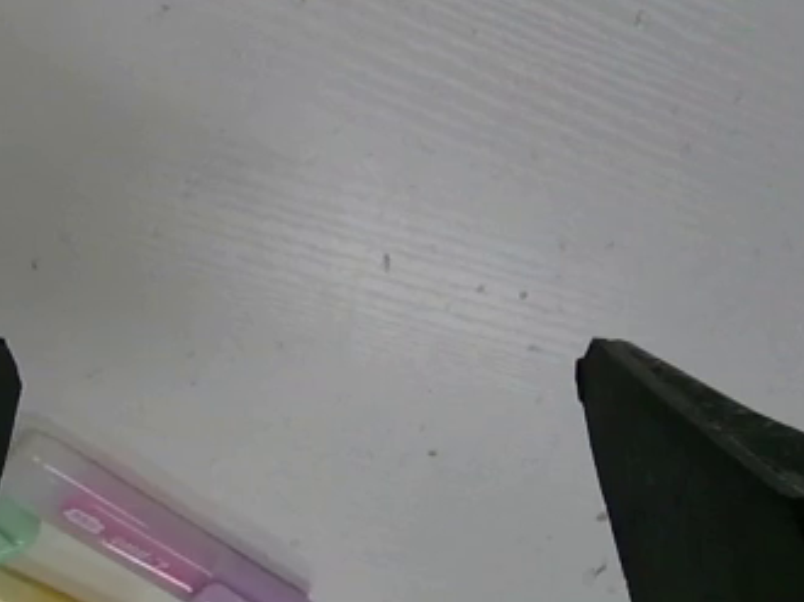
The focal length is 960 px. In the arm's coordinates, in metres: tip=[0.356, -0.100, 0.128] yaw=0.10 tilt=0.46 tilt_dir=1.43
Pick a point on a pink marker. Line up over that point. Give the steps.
Pink marker: at (91, 503)
Going straight down, the gripper lands at: (261, 131)
Error right in the picture ≈ -0.058 m
Error up in the picture ≈ -0.113 m
Picture right, in the arm's axes = (cos(yaw), sin(yaw)) = (cos(0.10), sin(0.10)) = (0.995, 0.100)
Picture up, in the arm's axes = (-sin(yaw), cos(yaw)) = (-0.100, 0.995)
Move = error right × picture right + error up × picture up = -0.058 × (0.995, 0.100) + (-0.113) × (-0.100, 0.995) = (-0.046, -0.118) m
Goal = tip + move = (0.356, -0.100) + (-0.046, -0.118) = (0.310, -0.218) m
Length of the move = √((-0.046)² + (-0.118)²) = 0.127 m
Lined up already (within 0.02 m)? 0.127 ≥ 0.02, so no
